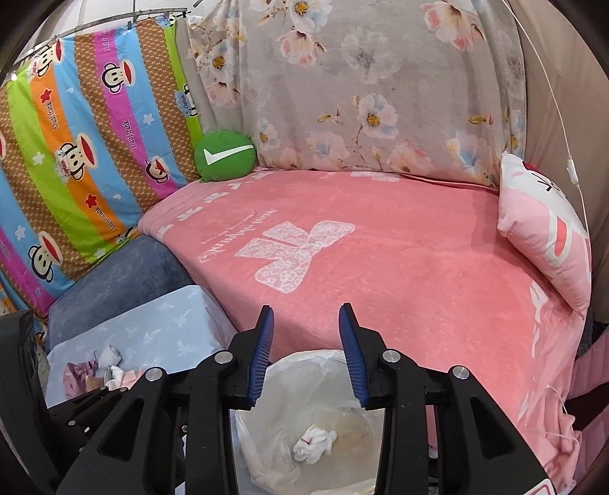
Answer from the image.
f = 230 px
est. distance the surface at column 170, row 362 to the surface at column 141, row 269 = 20.5 inches
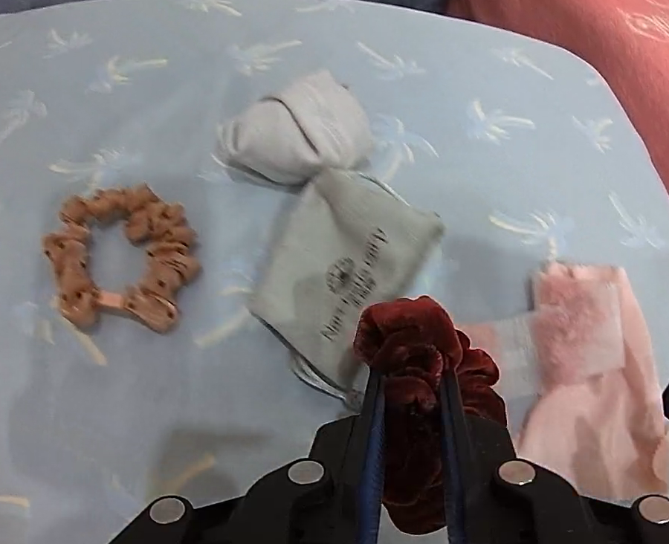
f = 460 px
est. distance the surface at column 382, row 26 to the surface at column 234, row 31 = 4.5 inches
